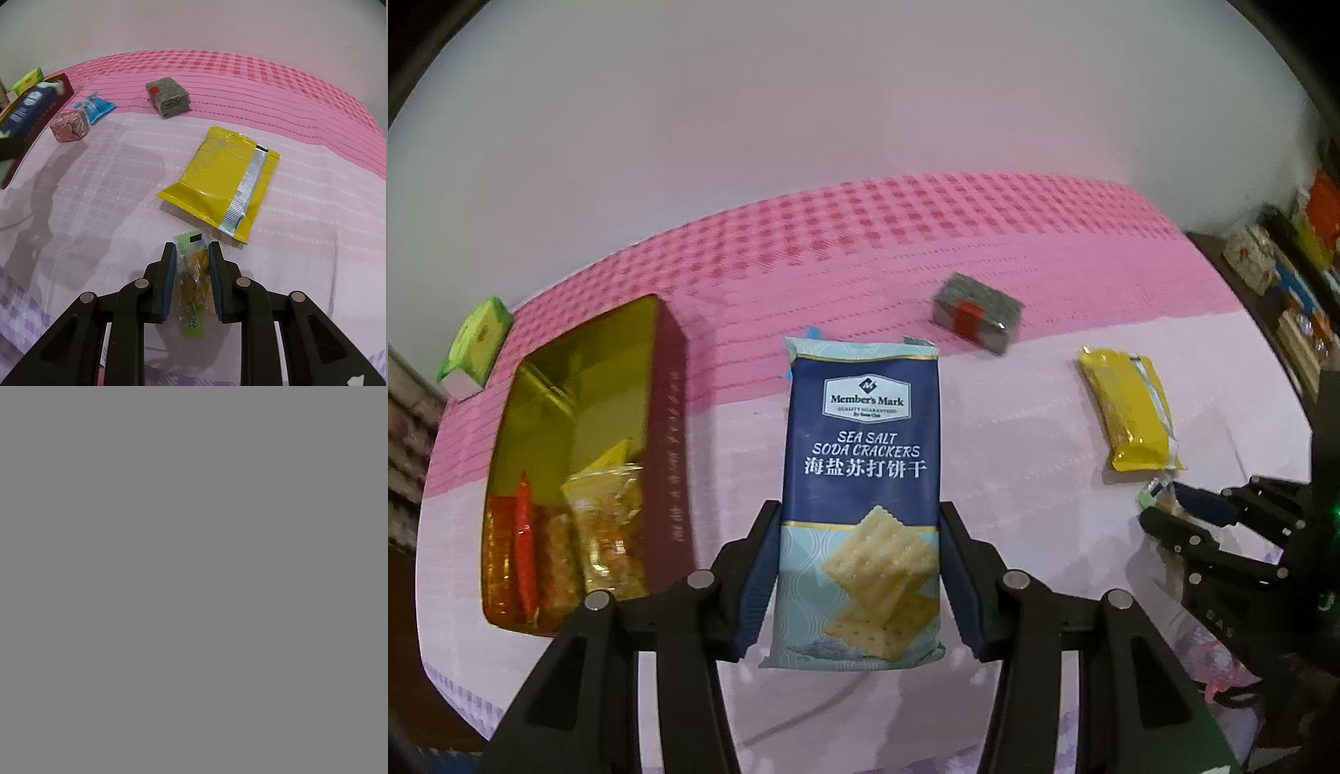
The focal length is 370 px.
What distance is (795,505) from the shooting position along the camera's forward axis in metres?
0.110

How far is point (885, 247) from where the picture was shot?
0.309 metres

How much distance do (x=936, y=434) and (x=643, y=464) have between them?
14.4 cm

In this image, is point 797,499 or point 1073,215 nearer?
point 797,499

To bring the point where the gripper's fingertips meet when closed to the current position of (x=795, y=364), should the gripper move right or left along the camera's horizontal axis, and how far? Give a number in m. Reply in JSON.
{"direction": "left", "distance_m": 0.022}

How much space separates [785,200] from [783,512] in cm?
39.4

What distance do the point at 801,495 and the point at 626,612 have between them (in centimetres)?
6.4

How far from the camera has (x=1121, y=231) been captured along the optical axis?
1.050 ft

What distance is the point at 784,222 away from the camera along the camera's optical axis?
1.156 feet

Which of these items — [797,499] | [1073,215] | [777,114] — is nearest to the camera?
[797,499]

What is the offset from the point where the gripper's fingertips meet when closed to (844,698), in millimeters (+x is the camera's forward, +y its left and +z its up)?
(13, 6, -112)

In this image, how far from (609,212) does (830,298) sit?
33.8 centimetres

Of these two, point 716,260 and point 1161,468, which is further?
point 716,260

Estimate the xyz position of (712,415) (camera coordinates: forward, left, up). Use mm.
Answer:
(234, 98, -3)

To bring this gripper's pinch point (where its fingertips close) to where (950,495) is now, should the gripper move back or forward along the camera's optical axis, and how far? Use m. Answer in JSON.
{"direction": "forward", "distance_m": 0.065}

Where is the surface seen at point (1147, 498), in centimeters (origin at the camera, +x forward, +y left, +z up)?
(17.2, -18.3, -5.5)

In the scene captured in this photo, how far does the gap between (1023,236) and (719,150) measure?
345 mm

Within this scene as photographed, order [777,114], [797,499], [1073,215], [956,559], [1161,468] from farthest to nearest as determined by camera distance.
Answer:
1. [1073,215]
2. [777,114]
3. [1161,468]
4. [797,499]
5. [956,559]

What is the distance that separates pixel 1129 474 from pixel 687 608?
24.4 cm

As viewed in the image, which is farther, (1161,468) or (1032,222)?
(1032,222)

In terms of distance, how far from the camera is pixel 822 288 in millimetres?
288

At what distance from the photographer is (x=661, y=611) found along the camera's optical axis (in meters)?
0.061

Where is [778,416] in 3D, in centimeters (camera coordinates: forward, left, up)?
(23.0, 5.0, -0.4)

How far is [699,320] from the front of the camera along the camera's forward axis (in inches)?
11.17

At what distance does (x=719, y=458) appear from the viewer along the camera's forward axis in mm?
218

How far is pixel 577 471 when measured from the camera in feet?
0.729

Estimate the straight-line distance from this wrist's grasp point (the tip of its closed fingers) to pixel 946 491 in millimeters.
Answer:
83
